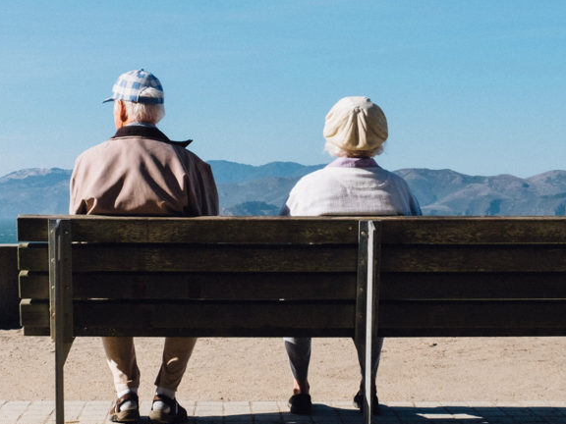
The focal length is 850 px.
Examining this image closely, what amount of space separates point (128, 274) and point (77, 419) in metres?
1.11

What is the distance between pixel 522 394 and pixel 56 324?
3.20 metres

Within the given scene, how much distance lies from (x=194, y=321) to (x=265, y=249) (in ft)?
1.40

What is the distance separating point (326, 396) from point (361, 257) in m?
2.01

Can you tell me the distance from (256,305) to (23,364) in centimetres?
337

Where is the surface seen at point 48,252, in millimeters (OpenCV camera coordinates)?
(-926, 161, 3319)

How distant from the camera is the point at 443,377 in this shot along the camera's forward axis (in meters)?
5.93

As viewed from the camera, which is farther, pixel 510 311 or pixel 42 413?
pixel 42 413

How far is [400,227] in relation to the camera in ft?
11.2

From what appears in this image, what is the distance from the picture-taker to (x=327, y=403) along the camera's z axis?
4.66m

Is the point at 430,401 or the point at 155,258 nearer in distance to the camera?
the point at 155,258

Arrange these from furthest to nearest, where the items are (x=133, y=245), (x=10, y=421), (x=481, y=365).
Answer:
(x=481, y=365) → (x=10, y=421) → (x=133, y=245)

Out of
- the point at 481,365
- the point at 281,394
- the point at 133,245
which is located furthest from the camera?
the point at 481,365

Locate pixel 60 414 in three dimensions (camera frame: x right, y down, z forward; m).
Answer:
(-0.91, 0.83, 3.43)

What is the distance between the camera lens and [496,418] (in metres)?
4.37

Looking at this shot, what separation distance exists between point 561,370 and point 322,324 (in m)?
3.33

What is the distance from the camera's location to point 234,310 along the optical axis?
3457 mm

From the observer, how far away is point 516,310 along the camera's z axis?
357 cm

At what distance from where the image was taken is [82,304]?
343 cm

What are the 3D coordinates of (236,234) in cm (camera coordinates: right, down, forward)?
(-18, 9, 334)

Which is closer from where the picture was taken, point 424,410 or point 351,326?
point 351,326

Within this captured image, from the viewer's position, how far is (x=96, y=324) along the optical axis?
136 inches

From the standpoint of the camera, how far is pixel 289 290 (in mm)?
3444
